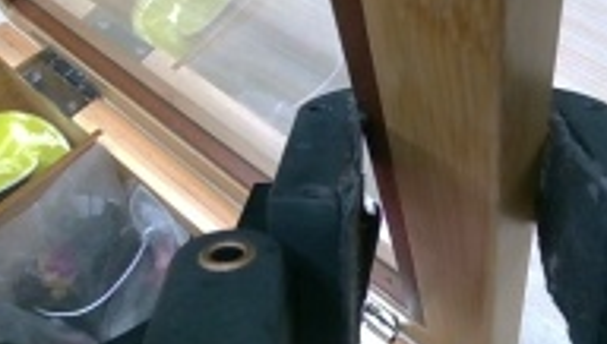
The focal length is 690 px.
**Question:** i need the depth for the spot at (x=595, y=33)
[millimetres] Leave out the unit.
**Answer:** 331

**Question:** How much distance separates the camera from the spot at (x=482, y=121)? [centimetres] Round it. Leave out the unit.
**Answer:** 8

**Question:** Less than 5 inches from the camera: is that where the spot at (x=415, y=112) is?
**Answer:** yep

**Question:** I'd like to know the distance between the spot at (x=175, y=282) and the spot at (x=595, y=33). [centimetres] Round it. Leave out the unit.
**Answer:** 32

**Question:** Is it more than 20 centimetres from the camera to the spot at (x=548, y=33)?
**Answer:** nope

